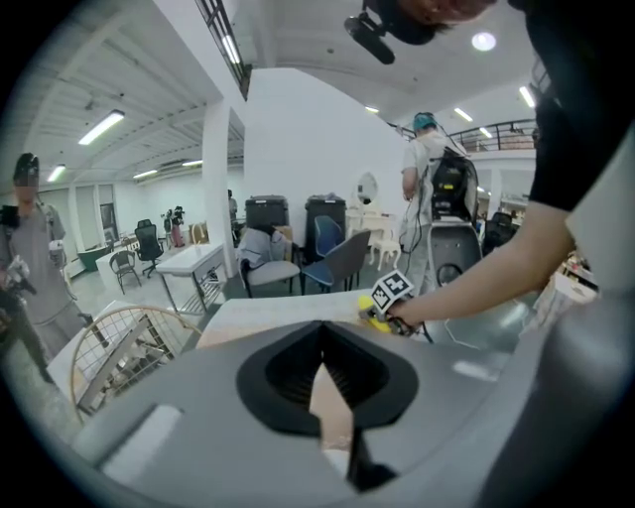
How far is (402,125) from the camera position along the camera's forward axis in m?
5.23

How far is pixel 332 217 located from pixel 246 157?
1.81 m

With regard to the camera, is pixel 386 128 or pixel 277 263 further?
pixel 386 128

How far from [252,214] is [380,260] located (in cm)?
191.0

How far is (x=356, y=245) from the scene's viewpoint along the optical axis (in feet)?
3.30

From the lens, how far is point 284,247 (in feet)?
4.59

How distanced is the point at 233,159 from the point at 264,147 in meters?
2.69

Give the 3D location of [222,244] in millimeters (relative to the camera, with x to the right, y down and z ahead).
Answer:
(-1198, -10, 1682)

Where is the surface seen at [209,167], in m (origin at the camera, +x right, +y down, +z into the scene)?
(-1.266, -0.916, 1.394)

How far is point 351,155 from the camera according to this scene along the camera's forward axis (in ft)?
8.02

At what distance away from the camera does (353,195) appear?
268.1cm

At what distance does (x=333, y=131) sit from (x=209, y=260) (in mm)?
2759

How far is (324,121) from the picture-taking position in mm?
2173

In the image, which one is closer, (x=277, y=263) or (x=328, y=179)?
(x=277, y=263)

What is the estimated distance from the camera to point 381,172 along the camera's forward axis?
8.654ft

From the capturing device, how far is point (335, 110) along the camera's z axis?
2135mm

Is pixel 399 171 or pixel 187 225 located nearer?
pixel 399 171

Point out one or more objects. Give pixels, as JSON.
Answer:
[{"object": "round lamp", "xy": [483, 41]}]
